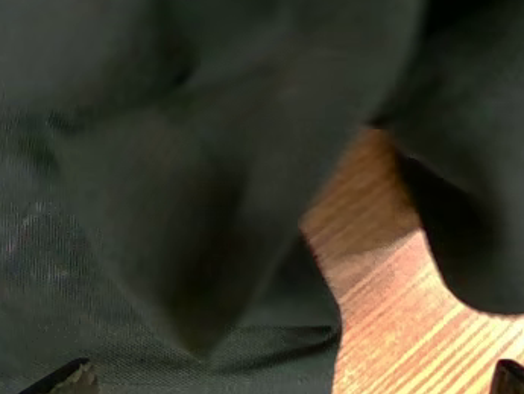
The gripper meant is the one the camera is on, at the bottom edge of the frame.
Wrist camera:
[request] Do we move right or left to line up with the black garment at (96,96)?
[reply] With the gripper as reference, the black garment at (96,96) sits to the left.
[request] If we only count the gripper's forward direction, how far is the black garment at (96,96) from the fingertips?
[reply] Looking down the gripper's axis, the fingertips are behind the black garment at (96,96) by 0.077 metres.
